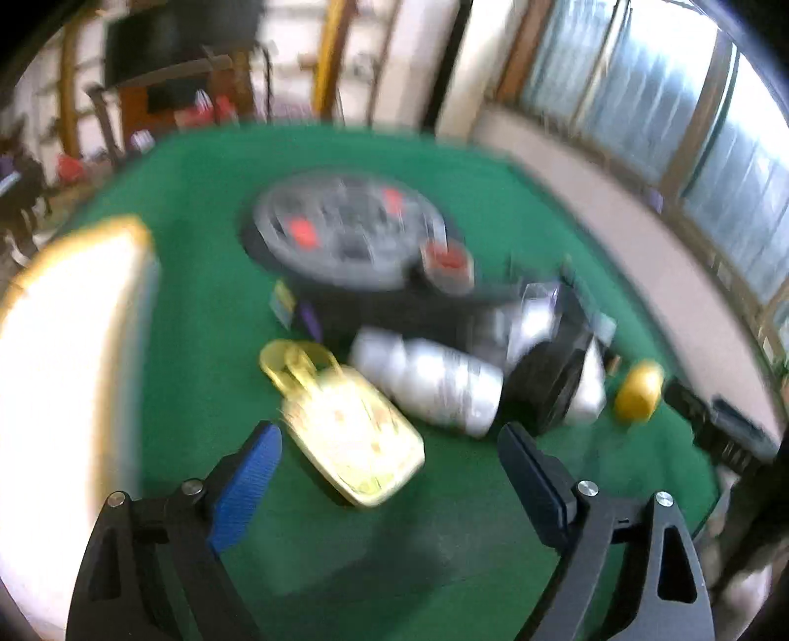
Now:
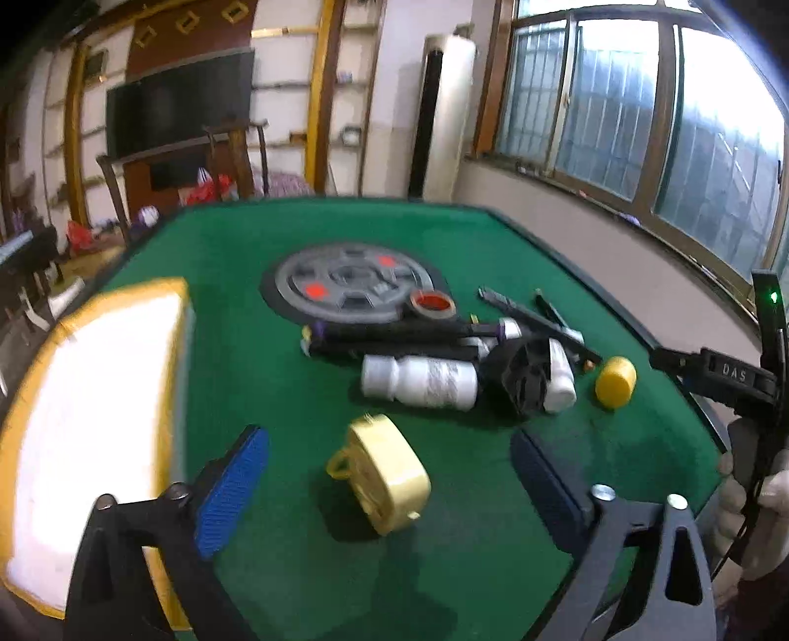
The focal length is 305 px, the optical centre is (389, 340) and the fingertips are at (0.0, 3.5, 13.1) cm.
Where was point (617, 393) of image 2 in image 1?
[638, 405]
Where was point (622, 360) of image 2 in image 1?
[649, 364]
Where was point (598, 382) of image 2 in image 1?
[621, 390]
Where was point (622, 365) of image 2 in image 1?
[648, 371]
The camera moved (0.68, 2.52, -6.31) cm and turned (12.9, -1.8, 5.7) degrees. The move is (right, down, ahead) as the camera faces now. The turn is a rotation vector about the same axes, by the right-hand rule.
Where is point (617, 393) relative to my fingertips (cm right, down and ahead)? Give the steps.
Match in image 1: (638, 405)
Lens distortion: too large to triangulate
Depth by eye ~ 23.1 cm
Right of the camera ~ 22.0 cm
Down from the camera ~ 5.1 cm
From the fingertips = (right, down, depth) - fingertips = (22.0, 5.1, 23.1) - (0.0, 3.5, 13.1) = (22.0, 1.6, 10.0) cm
Would closing now pinch that exact spot? no
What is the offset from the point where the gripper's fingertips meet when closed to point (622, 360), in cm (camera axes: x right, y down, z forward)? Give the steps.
Match in image 1: (649, 364)
Lens distortion: too large to triangulate
Depth by eye ~ 24.3 cm
Right of the camera ~ 23.7 cm
Down from the camera ~ 2.0 cm
From the fingertips = (right, down, depth) - fingertips = (23.7, 2.0, 24.3) - (0.0, 3.5, 13.1) = (23.7, -1.5, 11.2) cm
Would closing now pinch that exact spot? no
